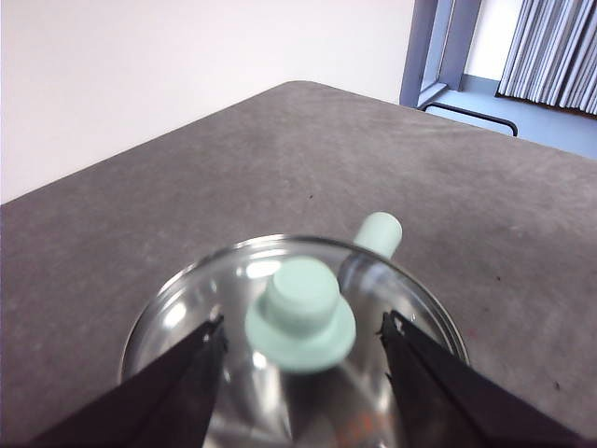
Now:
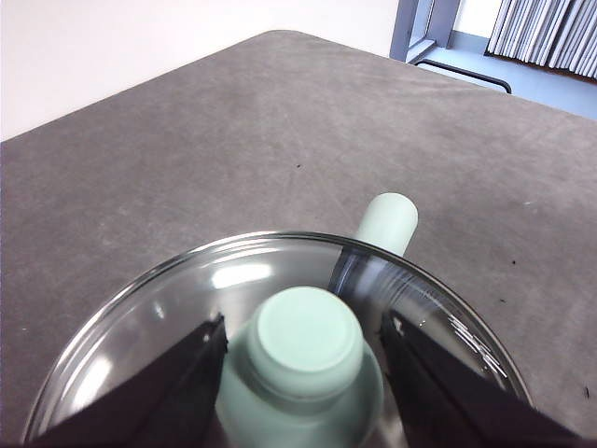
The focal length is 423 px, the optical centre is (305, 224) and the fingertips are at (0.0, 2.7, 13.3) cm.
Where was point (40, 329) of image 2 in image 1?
[97, 328]
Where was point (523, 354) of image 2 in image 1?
[503, 354]
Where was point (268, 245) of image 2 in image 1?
[282, 246]
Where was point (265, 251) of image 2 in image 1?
[279, 253]
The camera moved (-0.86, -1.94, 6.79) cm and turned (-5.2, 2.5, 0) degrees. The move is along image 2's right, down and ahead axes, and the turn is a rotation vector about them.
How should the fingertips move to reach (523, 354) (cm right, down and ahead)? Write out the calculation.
Match in image 1: (503, 354)
Lens distortion: small
With the camera's turn undone = (503, 354) rotated by (5.2, -2.5, 0) degrees = (477, 311)
Disparity in x = 477 - 523 = -46 px
Pixels from centre = 477 - 305 = 172 px
Depth = (focal length · move right - pixels from centre · move ahead) / disparity = (423 · (-0.86) - 172 · 6.79) / (-46) = (-363.78 - 1167.88) / (-46) = -1531.66 / (-46) = 33.3 cm
Right of the camera ≈ 17.0 cm
Down from the camera ≈ 10.2 cm
Offset = (right, down, depth) - fingertips = (17.0, 10.2, 33.3) - (0.0, 2.7, 13.3) = (17.0, 7.5, 20.0) cm
Between the fingers? no
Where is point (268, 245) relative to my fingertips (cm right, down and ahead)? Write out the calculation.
Match in image 1: (282, 246)
Lens distortion: small
With the camera's turn undone = (282, 246) rotated by (5.2, -2.5, 0) degrees = (263, 208)
Disparity in y = 208 - 245 = -37 px
Pixels from centre = 208 - 224 = -16 px
Depth = (focal length · move down - pixels from centre · move ahead) / disparity = (423 · (-1.94) - (-16) · 6.79) / (-37) = (-820.62 - (-108.64)) / (-37) = -711.98 / (-37) = 19.2 cm
Right of the camera = (x - centre x) · depth / focal length = (268 - 305) · 19.2 / 423 = -1.7 cm
Down from the camera = (y - centre y) · depth / focal length = (245 - 224) · 19.2 / 423 = 1.0 cm
Offset = (right, down, depth) - fingertips = (-1.7, 1.0, 19.2) - (0.0, 2.7, 13.3) = (-1.7, -1.7, 5.9) cm
Between the fingers? no
